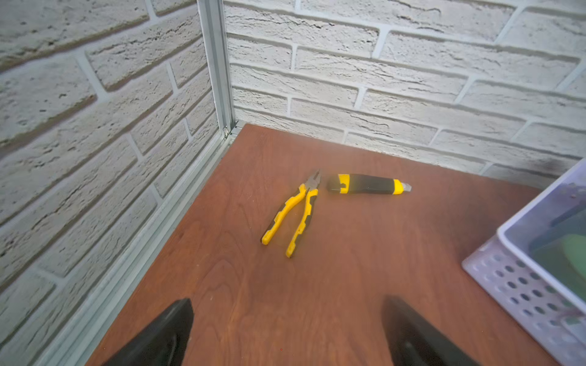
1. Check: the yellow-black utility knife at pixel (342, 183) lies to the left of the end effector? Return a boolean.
False
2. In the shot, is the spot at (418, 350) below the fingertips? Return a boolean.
True
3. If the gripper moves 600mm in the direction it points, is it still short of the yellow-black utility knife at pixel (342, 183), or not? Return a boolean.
False
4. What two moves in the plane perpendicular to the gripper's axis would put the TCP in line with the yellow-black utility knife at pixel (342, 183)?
Right: 96mm, then down: 72mm
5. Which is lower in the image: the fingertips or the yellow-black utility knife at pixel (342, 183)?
The fingertips
